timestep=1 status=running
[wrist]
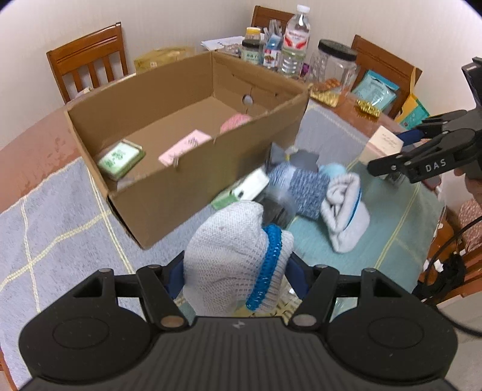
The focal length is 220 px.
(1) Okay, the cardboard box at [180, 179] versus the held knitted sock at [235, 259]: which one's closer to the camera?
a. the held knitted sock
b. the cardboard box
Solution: a. the held knitted sock
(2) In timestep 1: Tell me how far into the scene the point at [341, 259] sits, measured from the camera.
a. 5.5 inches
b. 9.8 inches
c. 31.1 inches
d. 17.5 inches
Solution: b. 9.8 inches
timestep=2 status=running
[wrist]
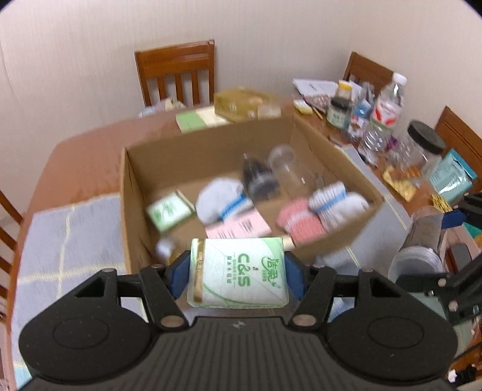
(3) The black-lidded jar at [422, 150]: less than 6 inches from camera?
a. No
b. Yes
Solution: a. No
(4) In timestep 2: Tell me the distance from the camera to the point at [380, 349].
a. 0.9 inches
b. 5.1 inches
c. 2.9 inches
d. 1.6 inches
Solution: d. 1.6 inches
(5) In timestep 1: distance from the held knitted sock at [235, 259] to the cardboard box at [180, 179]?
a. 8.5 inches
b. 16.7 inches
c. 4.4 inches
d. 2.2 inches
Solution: c. 4.4 inches
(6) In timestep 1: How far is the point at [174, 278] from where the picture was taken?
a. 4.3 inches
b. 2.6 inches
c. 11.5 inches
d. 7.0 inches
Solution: a. 4.3 inches
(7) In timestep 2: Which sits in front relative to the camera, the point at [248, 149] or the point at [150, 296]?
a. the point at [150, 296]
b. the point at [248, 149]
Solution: a. the point at [150, 296]
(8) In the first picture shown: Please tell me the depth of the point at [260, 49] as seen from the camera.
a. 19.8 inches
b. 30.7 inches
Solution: a. 19.8 inches
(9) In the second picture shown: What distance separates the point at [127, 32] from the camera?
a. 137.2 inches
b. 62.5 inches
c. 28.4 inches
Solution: c. 28.4 inches
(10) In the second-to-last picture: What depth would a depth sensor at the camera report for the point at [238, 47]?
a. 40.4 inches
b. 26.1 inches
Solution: b. 26.1 inches
